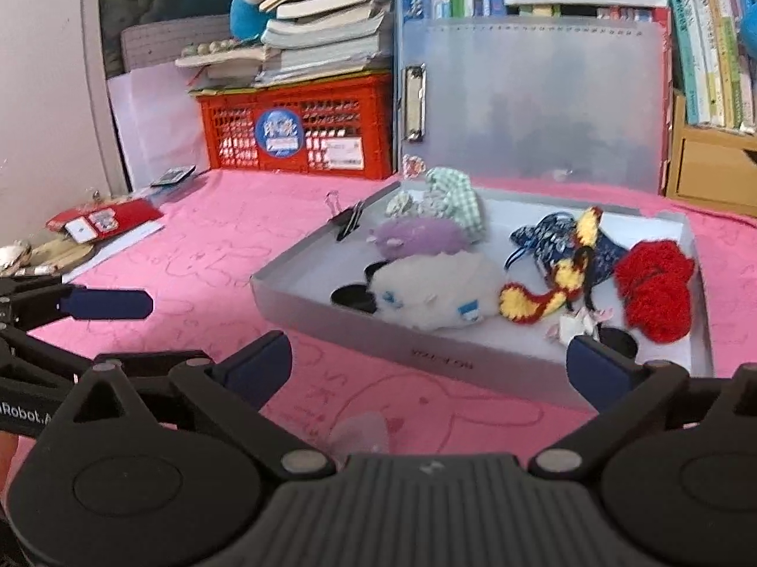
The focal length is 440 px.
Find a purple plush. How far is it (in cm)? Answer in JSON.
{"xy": [417, 237], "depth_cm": 31.9}
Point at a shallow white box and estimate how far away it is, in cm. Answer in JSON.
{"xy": [438, 356], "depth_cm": 23.4}
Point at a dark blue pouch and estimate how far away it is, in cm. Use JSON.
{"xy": [547, 234], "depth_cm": 33.8}
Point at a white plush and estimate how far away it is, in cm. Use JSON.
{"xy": [432, 294], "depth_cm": 26.2}
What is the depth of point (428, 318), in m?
0.26
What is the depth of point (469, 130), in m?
0.53
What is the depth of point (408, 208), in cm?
38.8
